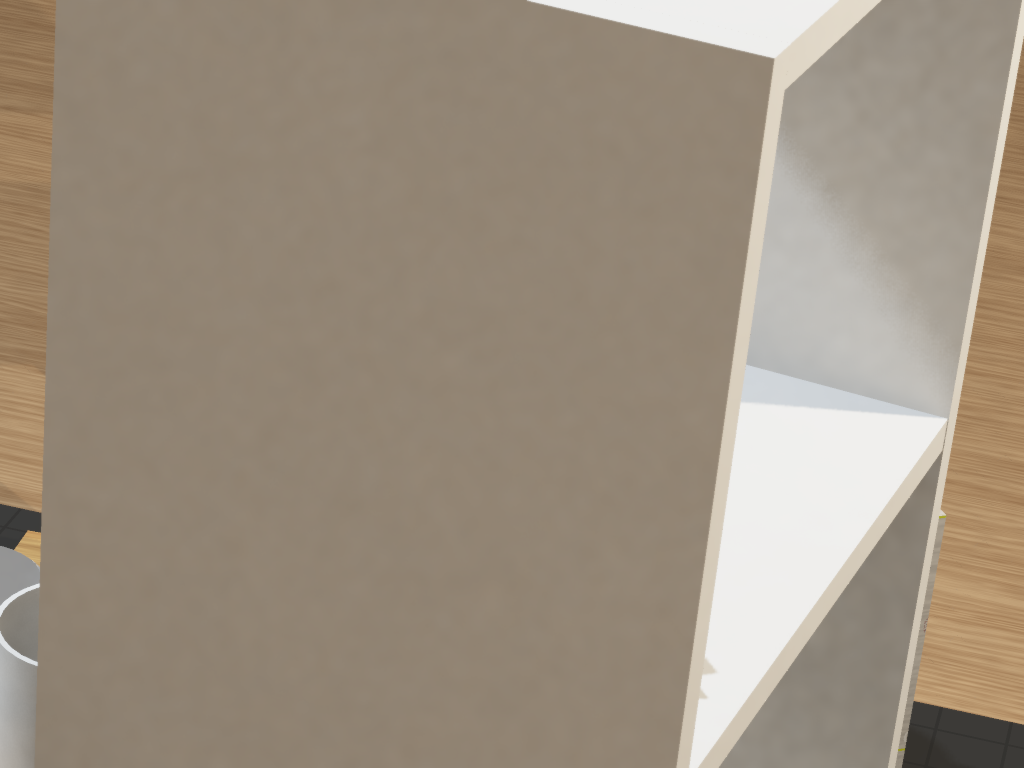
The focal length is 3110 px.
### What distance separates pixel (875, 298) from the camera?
Along the camera's viewing axis, pixel (875, 298) is 1.38 m out.

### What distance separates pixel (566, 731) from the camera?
Along the camera's viewing axis, pixel (566, 731) is 1.10 m out.

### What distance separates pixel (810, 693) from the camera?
Along the camera's viewing axis, pixel (810, 693) is 1.48 m out.

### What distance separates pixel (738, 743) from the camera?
Along the camera's viewing axis, pixel (738, 743) is 1.50 m out.

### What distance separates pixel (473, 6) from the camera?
Along the camera's viewing axis, pixel (473, 6) is 1.01 m out.

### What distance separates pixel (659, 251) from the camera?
Along the camera's viewing axis, pixel (659, 251) is 1.01 m out.

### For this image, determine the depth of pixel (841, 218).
From where the picture was taken, pixel (841, 218) is about 1.38 m away.

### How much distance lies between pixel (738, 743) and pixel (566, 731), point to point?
A string stretched from pixel (738, 743) to pixel (566, 731) would measure 0.42 m.

